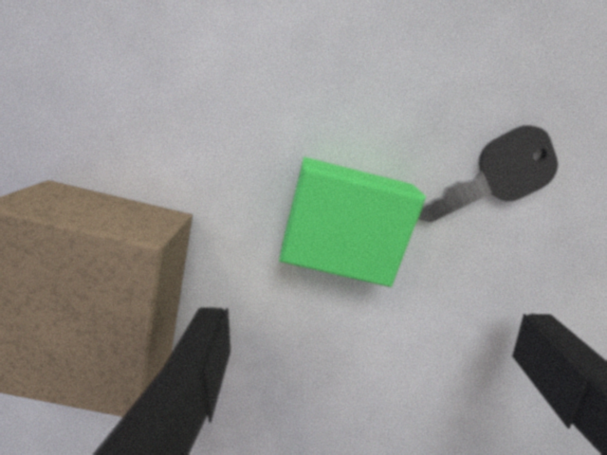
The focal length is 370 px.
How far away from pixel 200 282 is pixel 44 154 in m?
0.063

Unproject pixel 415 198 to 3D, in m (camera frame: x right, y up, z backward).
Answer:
(0.031, 0.008, -0.102)

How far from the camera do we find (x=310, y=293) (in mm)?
131

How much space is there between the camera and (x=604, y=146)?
11.2cm

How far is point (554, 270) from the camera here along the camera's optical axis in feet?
0.416

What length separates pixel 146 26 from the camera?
10.3 centimetres

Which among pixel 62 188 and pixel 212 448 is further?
pixel 212 448

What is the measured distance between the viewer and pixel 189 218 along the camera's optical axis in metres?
0.117

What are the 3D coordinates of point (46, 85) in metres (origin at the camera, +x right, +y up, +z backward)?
(-0.075, 0.041, -0.108)

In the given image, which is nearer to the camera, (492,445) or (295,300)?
(295,300)

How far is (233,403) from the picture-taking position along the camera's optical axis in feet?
0.489

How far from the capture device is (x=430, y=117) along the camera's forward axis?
110 mm

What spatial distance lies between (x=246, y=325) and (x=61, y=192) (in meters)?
0.073

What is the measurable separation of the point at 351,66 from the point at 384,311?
82mm

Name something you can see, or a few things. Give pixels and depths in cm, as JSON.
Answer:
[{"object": "key", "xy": [501, 172], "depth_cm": 11.2}, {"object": "block", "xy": [350, 222], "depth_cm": 10.4}, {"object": "box", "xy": [86, 295], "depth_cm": 10.0}]

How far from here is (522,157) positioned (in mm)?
111

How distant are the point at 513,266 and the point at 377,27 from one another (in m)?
0.088
